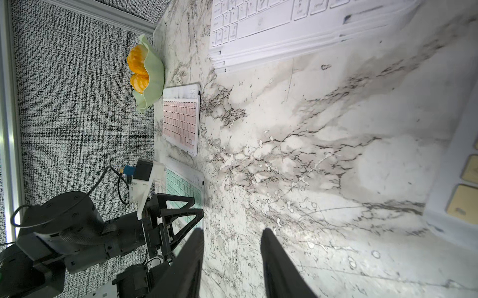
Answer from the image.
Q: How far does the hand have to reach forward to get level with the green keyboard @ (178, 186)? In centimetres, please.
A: 31.2
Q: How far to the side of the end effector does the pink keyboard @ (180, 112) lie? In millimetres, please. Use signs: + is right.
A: -143
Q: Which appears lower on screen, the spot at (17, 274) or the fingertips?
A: the spot at (17, 274)
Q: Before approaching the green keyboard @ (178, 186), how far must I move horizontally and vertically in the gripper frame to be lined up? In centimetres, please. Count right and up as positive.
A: [-15.8, -22.4]
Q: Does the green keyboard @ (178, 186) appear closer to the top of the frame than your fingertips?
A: yes
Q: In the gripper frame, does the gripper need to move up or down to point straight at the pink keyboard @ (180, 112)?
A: down
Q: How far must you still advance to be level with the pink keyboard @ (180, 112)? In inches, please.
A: 14.5
